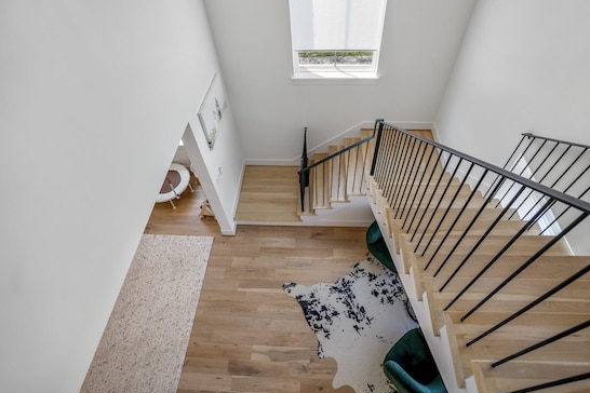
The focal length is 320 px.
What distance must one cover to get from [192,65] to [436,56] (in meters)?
2.96

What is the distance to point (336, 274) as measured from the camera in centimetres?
404

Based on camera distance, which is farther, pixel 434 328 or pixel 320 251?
pixel 320 251

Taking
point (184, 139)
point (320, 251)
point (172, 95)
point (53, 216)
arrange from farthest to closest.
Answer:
point (320, 251) > point (184, 139) > point (172, 95) > point (53, 216)

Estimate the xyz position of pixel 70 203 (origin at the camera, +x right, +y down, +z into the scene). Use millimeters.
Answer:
(-1136, 33, 1667)

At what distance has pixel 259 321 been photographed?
3706 mm

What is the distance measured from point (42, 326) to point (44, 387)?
1.02ft

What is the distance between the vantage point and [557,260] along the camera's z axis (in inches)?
81.8

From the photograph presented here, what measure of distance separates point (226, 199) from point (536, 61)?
3624mm

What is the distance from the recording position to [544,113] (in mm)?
2455

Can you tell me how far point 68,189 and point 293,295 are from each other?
9.13ft

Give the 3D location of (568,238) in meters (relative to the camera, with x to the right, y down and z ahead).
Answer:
(2.21, 0.33, 2.45)

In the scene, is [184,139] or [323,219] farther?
[323,219]

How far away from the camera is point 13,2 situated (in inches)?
53.6

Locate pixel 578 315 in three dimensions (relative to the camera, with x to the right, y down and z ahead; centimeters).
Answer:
(150, 63, 161)

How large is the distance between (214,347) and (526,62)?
13.6 ft

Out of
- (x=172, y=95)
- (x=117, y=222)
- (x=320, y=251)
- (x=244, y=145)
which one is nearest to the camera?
(x=117, y=222)

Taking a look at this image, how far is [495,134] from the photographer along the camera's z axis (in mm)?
3132

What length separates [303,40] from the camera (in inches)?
155

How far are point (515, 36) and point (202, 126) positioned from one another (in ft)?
10.4

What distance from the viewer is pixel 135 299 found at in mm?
3941

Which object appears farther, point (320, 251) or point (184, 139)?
point (320, 251)

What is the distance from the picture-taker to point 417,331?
292cm
